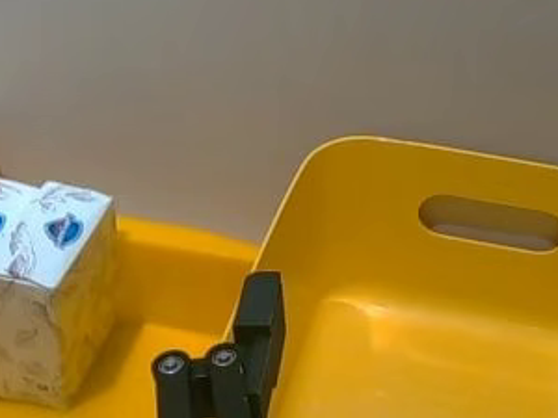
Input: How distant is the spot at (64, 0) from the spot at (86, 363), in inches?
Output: 7.3 inches
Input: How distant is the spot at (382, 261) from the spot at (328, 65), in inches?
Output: 4.9 inches
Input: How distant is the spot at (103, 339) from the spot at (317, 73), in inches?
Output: 7.2 inches
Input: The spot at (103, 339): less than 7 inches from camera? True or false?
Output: False
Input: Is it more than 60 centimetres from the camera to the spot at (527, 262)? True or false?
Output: False
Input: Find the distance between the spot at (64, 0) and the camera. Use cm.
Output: 38.3 centimetres
